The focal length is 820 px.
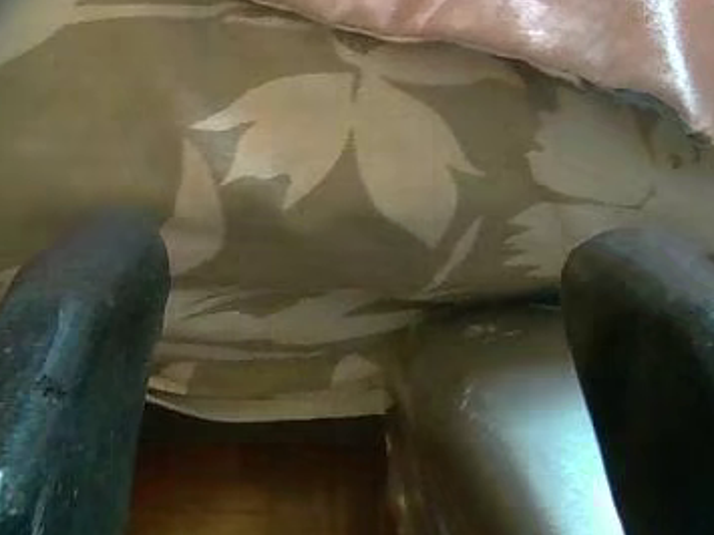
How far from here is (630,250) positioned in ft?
0.299

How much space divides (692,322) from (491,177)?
0.153 m

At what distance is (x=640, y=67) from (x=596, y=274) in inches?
4.64

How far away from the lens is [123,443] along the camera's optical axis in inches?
3.10

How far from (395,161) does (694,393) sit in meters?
0.157

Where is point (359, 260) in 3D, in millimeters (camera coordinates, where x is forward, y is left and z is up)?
(247, 0, 2)

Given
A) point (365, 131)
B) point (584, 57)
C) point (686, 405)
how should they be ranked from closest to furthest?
point (686, 405) < point (584, 57) < point (365, 131)

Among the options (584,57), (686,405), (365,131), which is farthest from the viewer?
(365,131)

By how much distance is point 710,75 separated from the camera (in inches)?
7.69

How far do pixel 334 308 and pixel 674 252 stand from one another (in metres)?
0.195

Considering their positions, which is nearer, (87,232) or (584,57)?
(87,232)

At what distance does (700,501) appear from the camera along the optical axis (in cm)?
7.3

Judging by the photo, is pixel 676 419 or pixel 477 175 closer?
pixel 676 419

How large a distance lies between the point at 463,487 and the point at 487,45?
0.375ft

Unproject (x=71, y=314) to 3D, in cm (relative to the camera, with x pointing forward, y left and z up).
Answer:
(6.9, 2.5, -0.4)

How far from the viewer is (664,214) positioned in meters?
0.233

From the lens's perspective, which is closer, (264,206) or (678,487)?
(678,487)

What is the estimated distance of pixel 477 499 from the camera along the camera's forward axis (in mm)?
211

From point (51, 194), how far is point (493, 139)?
127 mm

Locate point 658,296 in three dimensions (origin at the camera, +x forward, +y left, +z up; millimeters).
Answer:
(81, -29, -3)

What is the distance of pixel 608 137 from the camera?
215 mm

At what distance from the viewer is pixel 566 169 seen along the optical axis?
0.730 ft

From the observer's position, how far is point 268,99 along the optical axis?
217mm
